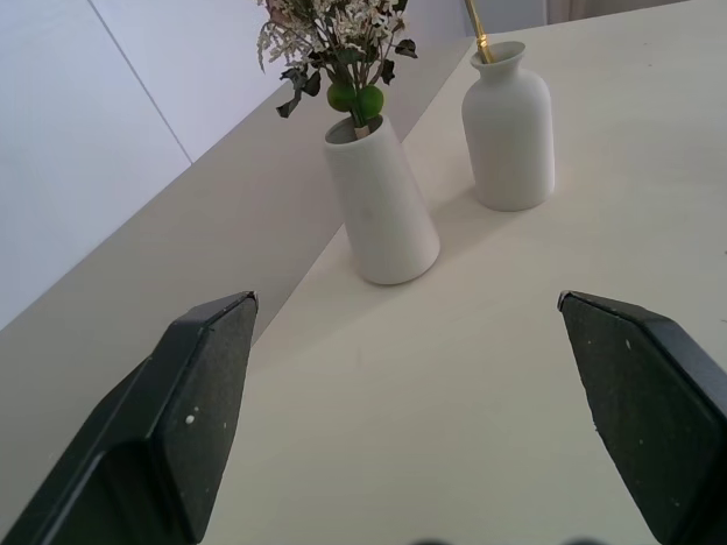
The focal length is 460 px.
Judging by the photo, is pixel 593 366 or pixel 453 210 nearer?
pixel 593 366

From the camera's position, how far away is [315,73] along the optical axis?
0.33 meters

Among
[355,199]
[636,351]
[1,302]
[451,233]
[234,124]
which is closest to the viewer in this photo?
[636,351]

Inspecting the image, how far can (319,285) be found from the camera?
44.9 centimetres

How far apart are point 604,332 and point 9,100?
0.72 metres

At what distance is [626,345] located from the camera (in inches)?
3.04

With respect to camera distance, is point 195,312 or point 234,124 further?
point 234,124

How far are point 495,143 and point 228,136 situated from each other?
0.60m

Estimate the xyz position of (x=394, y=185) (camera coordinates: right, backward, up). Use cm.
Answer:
(2.4, -36.0, 6.8)

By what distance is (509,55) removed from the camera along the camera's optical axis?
1.260 feet

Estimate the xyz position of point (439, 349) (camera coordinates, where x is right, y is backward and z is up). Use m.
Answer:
(0.058, -0.349, -0.059)

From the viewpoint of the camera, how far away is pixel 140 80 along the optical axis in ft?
2.34

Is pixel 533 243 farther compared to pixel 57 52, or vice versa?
pixel 57 52

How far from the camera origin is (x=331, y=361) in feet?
1.23

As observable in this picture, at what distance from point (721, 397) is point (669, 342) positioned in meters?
0.01

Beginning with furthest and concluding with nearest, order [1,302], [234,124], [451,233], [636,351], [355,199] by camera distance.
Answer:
[234,124]
[1,302]
[451,233]
[355,199]
[636,351]

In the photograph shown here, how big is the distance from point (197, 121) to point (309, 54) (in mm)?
561

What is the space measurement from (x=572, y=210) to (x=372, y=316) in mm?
205

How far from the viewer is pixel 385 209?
1.202 feet

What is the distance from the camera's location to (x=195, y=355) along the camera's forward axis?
0.231 feet

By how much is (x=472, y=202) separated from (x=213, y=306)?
0.41m

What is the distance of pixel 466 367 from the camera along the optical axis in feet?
1.08

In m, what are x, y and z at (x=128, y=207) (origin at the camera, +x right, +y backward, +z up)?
(-0.370, -0.719, 0.102)
